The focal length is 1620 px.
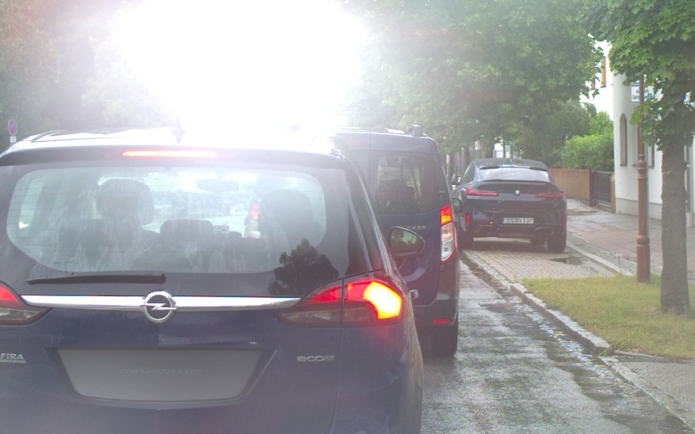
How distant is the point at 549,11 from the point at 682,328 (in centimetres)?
2577

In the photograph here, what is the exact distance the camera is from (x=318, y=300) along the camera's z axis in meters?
5.29

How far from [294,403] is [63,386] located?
76 centimetres

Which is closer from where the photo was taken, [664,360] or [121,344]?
[121,344]

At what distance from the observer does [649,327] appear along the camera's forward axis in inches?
549

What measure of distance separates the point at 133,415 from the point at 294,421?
526 millimetres

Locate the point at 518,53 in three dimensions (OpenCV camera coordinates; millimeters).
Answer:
(4244, -4054, 40139)

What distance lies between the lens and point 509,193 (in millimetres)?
27712

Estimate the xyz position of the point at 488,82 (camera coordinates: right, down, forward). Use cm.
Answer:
(337, -319, 3865)

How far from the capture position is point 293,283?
17.6 feet

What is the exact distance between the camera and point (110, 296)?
5.34 meters

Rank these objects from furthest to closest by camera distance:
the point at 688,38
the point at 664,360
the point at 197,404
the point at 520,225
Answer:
the point at 520,225 > the point at 688,38 > the point at 664,360 > the point at 197,404

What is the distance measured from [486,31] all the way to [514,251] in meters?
12.2

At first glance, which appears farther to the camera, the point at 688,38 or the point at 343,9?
the point at 343,9

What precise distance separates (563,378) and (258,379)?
6.59m

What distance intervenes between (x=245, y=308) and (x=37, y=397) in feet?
2.44

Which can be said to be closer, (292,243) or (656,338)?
(292,243)

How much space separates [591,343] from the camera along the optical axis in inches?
535

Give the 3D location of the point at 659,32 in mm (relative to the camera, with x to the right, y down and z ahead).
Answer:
(2628, -1543, 13580)

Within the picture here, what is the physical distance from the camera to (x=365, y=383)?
5.37 meters

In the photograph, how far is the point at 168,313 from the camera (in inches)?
204

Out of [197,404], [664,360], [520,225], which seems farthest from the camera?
[520,225]

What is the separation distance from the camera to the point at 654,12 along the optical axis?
1366 cm
